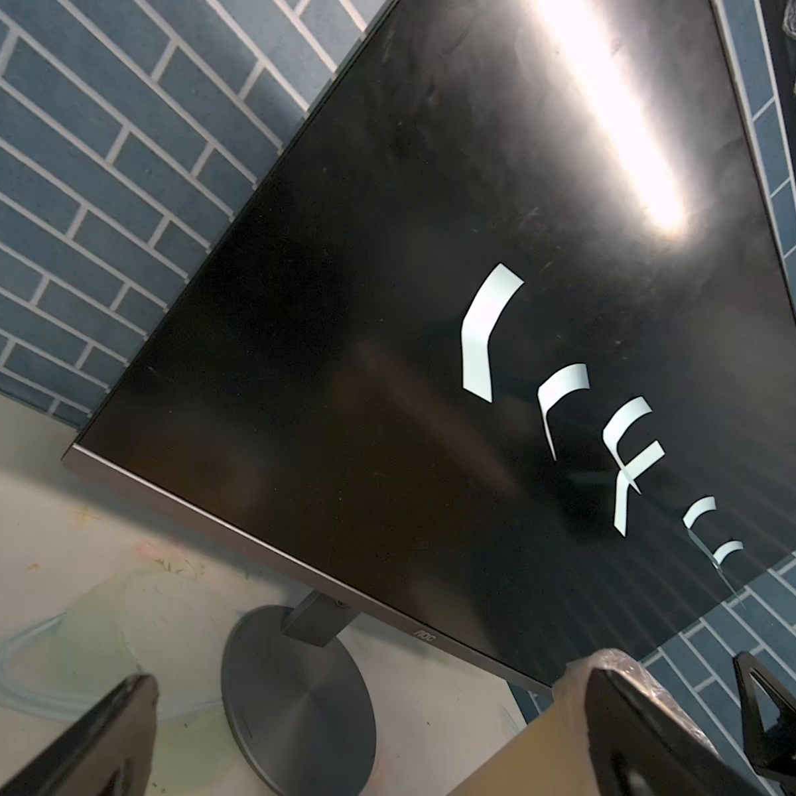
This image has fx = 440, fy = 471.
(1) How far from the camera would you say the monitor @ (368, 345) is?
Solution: Roughly 0.243 meters.
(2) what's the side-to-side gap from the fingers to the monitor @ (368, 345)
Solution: From here, 0.002 meters left.
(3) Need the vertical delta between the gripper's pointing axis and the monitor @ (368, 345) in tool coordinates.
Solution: Approximately 0.014 meters up.
